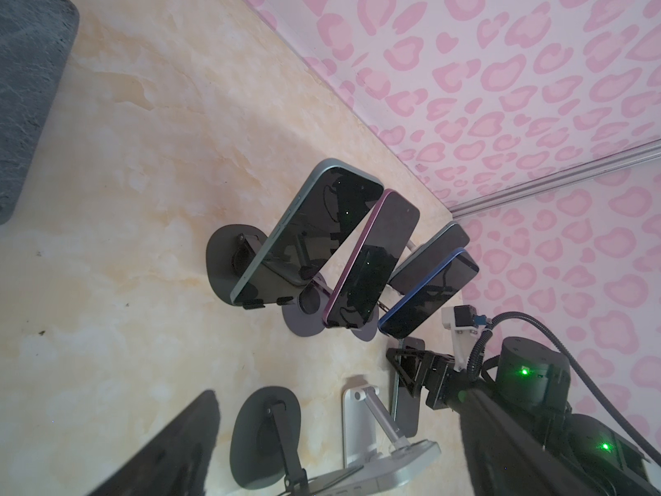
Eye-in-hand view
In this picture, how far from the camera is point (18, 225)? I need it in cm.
18.8 cm.
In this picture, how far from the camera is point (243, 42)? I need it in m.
0.369 m.
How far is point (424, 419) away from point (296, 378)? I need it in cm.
32.6 cm.
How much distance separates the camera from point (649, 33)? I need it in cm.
43.1 cm.
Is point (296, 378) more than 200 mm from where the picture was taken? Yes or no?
Yes.
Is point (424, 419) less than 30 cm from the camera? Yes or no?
No.
